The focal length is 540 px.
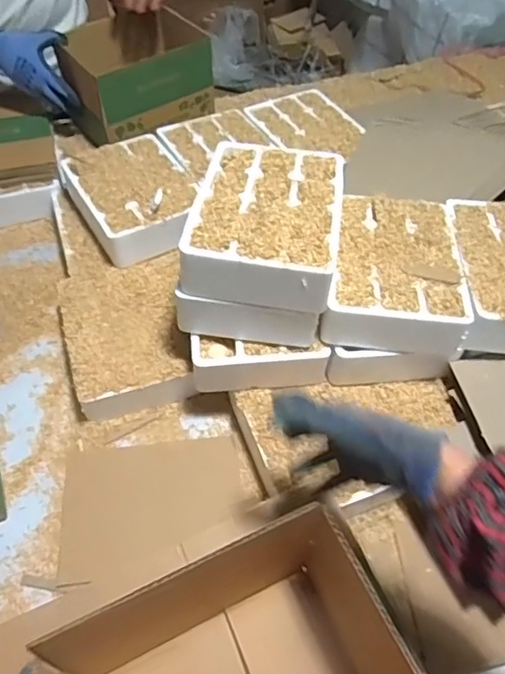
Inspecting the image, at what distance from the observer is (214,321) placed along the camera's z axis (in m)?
0.712

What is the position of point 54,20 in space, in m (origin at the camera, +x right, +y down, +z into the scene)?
(-0.408, -0.652, 1.095)

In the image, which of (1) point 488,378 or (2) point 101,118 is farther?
(2) point 101,118

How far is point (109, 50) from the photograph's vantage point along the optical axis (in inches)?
42.35

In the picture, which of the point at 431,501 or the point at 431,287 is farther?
the point at 431,287

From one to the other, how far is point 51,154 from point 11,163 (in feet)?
0.246

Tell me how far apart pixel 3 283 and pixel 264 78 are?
153.6 cm

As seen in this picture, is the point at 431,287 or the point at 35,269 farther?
the point at 35,269

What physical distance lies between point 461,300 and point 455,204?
0.689 feet

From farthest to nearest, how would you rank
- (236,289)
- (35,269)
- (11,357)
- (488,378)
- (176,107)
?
(176,107)
(35,269)
(11,357)
(488,378)
(236,289)

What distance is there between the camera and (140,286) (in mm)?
855

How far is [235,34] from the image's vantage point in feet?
6.751

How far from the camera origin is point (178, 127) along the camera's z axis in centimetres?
101.4

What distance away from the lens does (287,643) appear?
54.2cm

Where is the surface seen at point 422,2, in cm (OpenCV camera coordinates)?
(55.5, -109.2, 173.6)

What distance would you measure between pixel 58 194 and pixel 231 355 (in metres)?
0.523

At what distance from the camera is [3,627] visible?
0.576 m

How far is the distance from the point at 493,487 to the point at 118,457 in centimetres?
52.5

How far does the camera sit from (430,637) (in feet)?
2.142

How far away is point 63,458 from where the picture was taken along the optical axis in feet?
2.511

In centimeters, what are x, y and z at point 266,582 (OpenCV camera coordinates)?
(1.4, 25.8, 57.2)

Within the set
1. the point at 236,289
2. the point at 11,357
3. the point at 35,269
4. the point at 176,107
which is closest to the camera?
the point at 236,289

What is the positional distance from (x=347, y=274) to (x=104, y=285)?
39.2 centimetres
